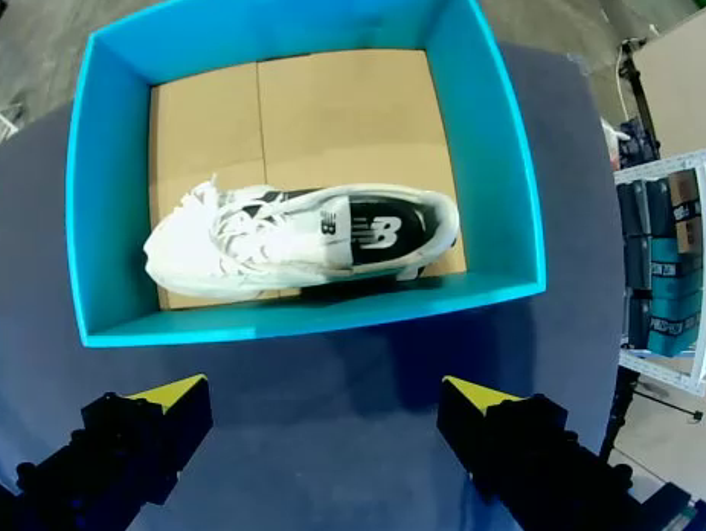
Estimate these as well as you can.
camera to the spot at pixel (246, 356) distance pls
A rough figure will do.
0.33 m
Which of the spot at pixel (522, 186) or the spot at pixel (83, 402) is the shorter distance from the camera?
the spot at pixel (522, 186)
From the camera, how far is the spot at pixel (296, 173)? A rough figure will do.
0.33 m
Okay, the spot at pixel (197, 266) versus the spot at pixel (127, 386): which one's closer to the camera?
the spot at pixel (197, 266)
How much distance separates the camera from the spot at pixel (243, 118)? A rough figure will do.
0.32 m
